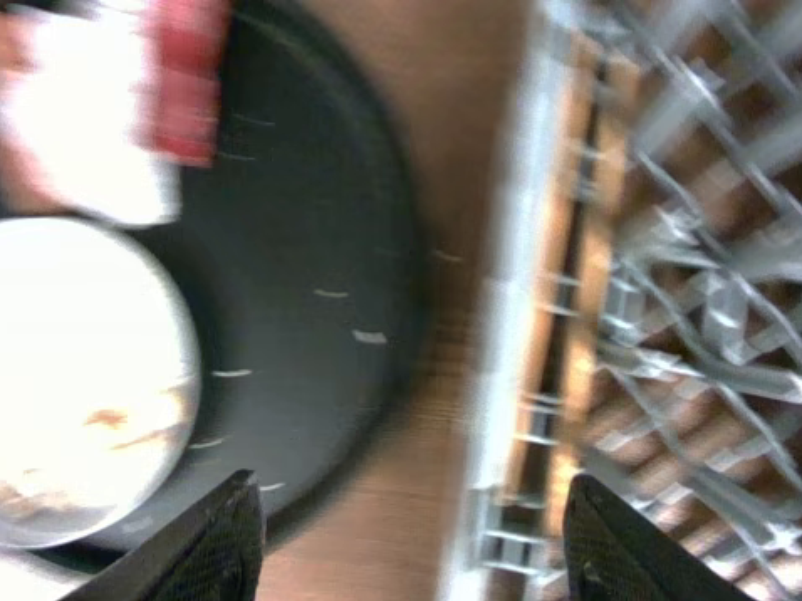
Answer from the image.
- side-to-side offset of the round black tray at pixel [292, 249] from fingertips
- 0.067 metres to the left.
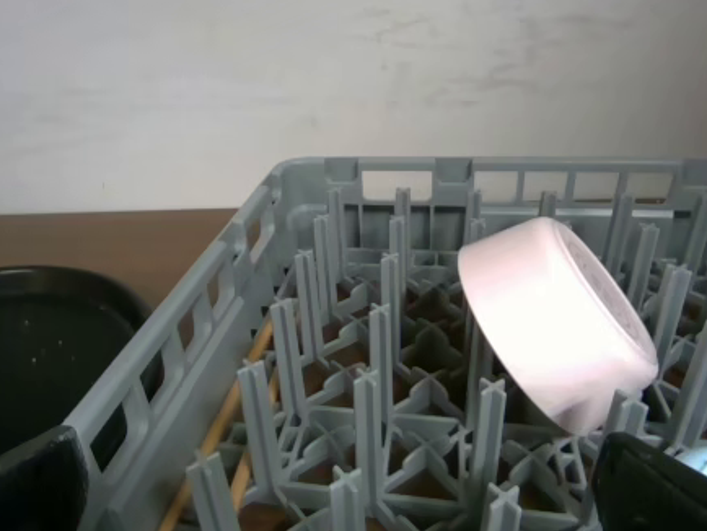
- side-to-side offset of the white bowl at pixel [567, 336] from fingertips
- 0.107 metres to the right.
